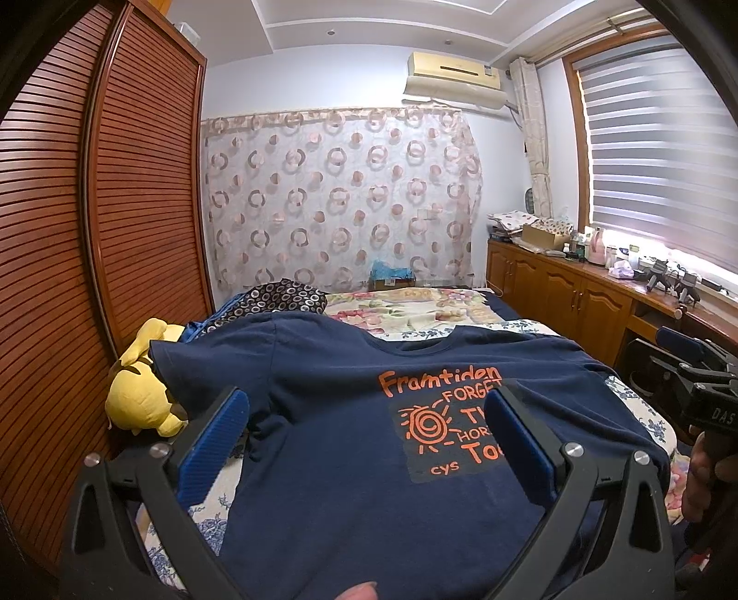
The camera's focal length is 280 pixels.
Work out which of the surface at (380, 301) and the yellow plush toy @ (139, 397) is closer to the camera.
The yellow plush toy @ (139, 397)
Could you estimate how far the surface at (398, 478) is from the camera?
23 centimetres
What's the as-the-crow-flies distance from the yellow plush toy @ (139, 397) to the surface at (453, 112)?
261 centimetres
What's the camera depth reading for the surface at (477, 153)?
200 centimetres
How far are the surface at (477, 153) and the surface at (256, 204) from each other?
187 centimetres
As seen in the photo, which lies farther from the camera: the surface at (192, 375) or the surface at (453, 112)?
The surface at (453, 112)
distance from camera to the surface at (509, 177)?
210 centimetres
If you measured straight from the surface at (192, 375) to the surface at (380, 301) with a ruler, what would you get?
127 centimetres
